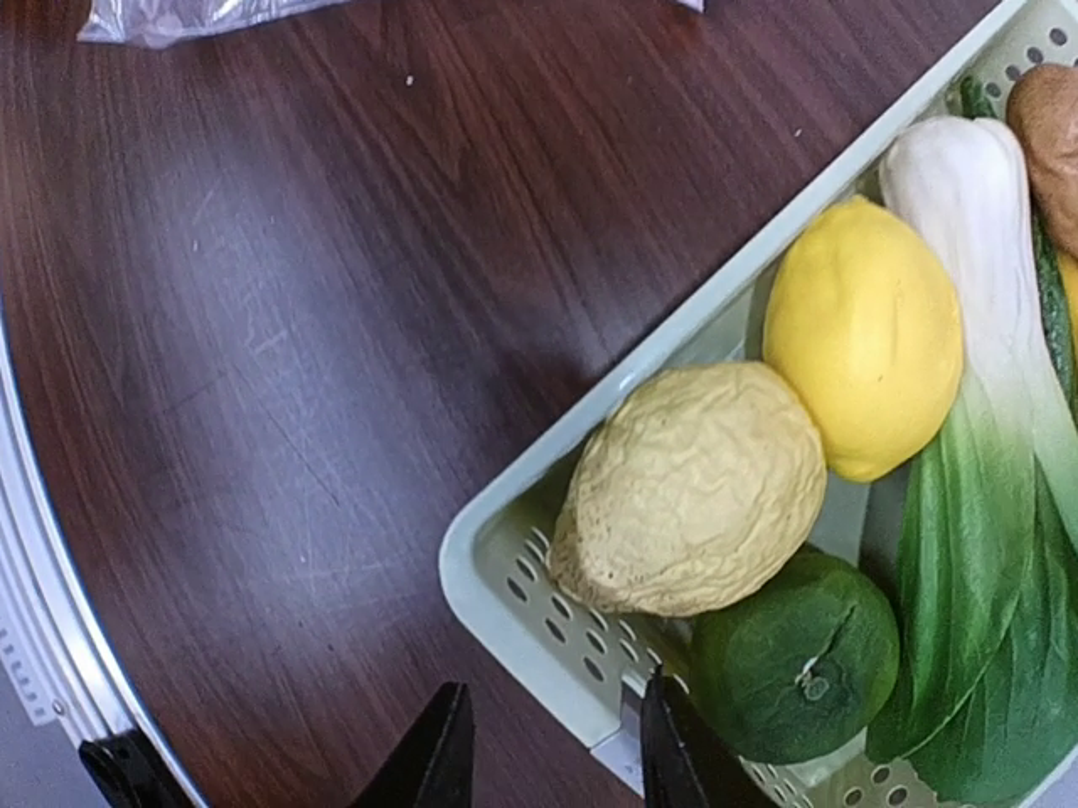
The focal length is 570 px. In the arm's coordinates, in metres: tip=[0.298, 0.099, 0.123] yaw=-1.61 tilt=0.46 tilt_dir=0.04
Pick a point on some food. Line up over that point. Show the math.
Food: pixel (863, 327)
Where the gripper would land: (562, 634)
Offset right in the image ≈ 0.084 m
Offset up in the image ≈ 0.075 m
Image right, in the arm's axes = (cos(yaw), sin(yaw)) = (cos(-1.61), sin(-1.61)) = (-0.039, -0.999)
Image up, in the arm's axes = (-sin(yaw), cos(yaw)) = (0.999, -0.039)
Move = offset right × image right + offset up × image up = 0.084 × (-0.039, -0.999) + 0.075 × (0.999, -0.039) = (0.072, -0.087) m
Goal = tip + move = (0.298, 0.099) + (0.072, -0.087) = (0.370, 0.012) m
Length of the move = √(0.072² + (-0.087)²) = 0.113 m
Already lined up (within 0.02 m)? 0.113 ≥ 0.02, so no
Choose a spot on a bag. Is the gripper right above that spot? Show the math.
Bag: pixel (155, 24)
Where the gripper would land: (562, 634)
Offset right in the image ≈ -0.191 m
Offset up in the image ≈ 0.244 m
Image right, in the arm's axes = (cos(yaw), sin(yaw)) = (cos(-1.61), sin(-1.61)) = (-0.039, -0.999)
Image up, in the arm's axes = (-sin(yaw), cos(yaw)) = (0.999, -0.039)
Move = offset right × image right + offset up × image up = -0.191 × (-0.039, -0.999) + 0.244 × (0.999, -0.039) = (0.251, 0.181) m
Goal = tip + move = (0.298, 0.099) + (0.251, 0.181) = (0.549, 0.280) m
Length of the move = √(0.251² + 0.181²) = 0.309 m
Lined up (within 0.02 m)? 0.309 ≥ 0.02, so no
